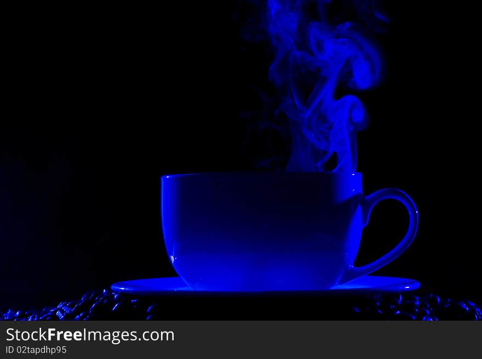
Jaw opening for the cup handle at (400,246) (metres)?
That'd be about 0.027 metres.
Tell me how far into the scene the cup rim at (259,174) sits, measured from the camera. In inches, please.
16.6 inches.
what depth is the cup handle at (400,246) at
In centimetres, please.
I'd estimate 44.5 centimetres.
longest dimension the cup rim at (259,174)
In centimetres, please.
About 9.8 centimetres.
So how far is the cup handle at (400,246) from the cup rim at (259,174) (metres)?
Best guess: 0.081 metres.
